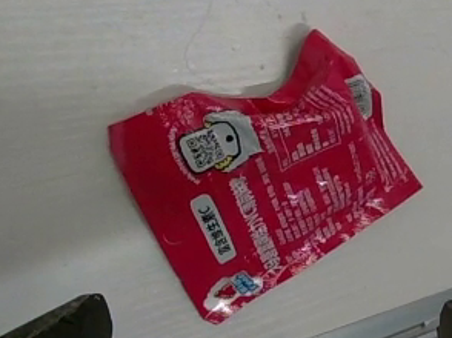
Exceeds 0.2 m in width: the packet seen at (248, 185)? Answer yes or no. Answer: No.
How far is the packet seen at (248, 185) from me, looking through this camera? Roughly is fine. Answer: 22 cm.
